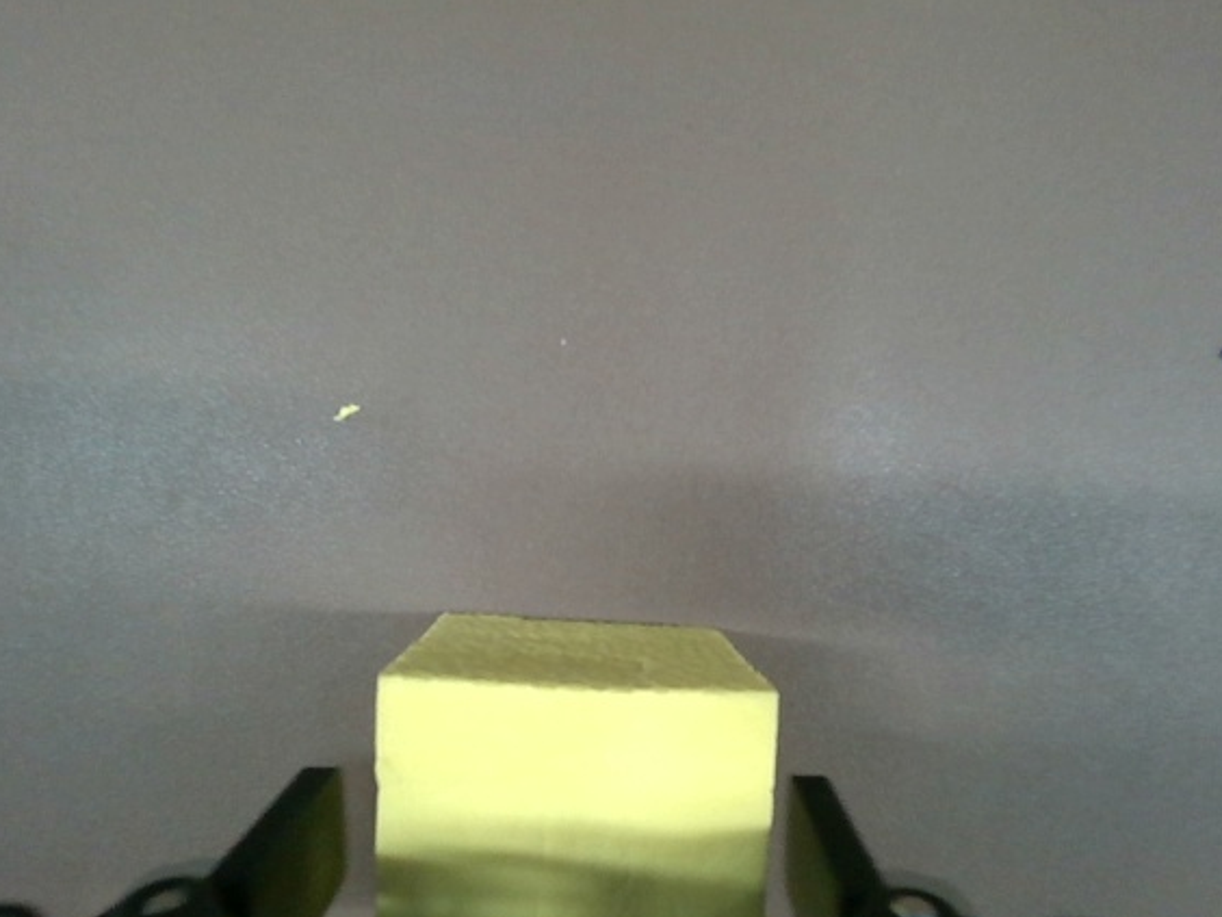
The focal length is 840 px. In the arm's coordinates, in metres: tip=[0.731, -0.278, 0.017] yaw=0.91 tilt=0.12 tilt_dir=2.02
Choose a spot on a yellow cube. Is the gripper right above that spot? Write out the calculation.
Yellow cube: at (573, 811)
Where the gripper would land: (565, 825)
Offset right in the picture: about 0.002 m
Offset up in the picture: about 0.017 m
Picture right, in the arm's axes = (cos(yaw), sin(yaw)) = (cos(0.91), sin(0.91)) = (0.614, 0.790)
Picture up, in the arm's axes = (-sin(yaw), cos(yaw)) = (-0.790, 0.614)
Move = offset right * picture right + offset up * picture up = 0.002 * (0.614, 0.790) + 0.017 * (-0.790, 0.614) = (-0.012, 0.012) m
Goal = tip + move = (0.731, -0.278) + (-0.012, 0.012) = (0.719, -0.266) m
Length of the move = sqrt((-0.012)^2 + 0.012^2) = 0.017 m
Lined up (within 0.02 m)? 0.017 < 0.02, so yes
